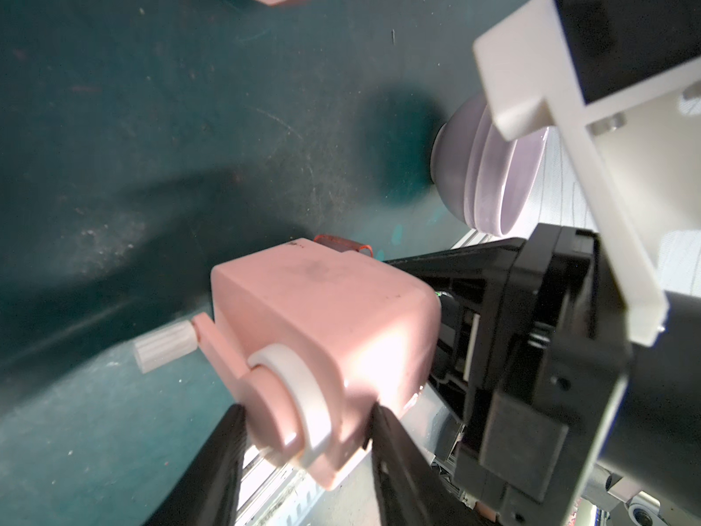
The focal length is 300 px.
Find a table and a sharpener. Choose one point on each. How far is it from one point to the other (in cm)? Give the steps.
Table: pixel (74, 137), depth ≈ 8.2 cm
Sharpener: pixel (320, 328), depth ≈ 8.6 cm
Difference across the image ≈ 8.5 cm
Depth difference = 8.6 - 8.2 = 0.4 cm
Distance = √(difference across the image² + depth difference²) = √(8.5² + 0.4²) = 8.5 cm
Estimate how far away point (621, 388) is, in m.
0.068
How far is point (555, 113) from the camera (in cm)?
7.5
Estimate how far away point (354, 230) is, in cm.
19.0
